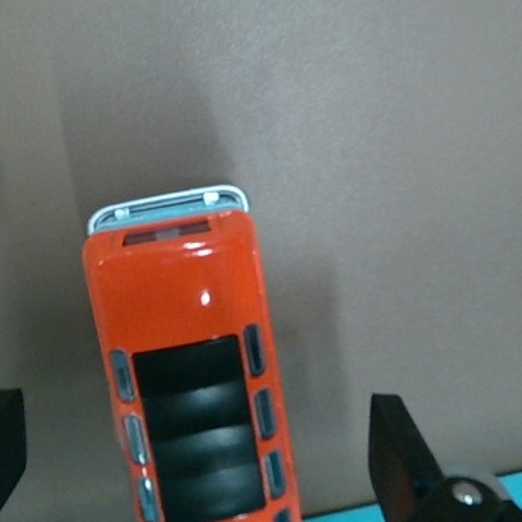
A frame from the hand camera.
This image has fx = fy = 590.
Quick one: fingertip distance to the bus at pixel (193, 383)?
Estimated at 2cm.

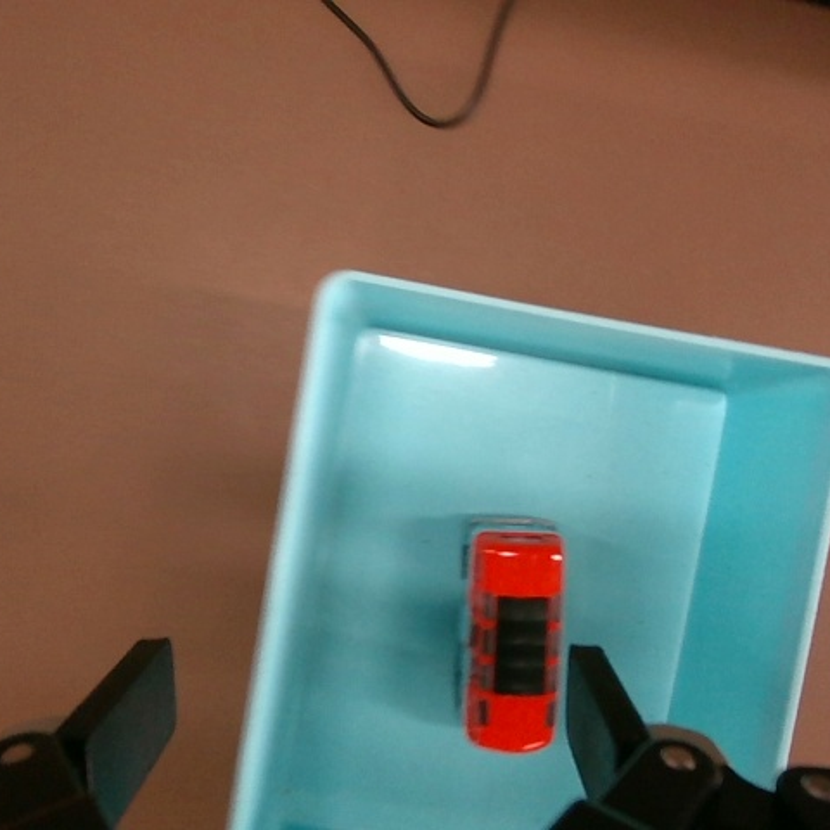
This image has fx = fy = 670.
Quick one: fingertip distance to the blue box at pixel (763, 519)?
Estimated at 25cm.

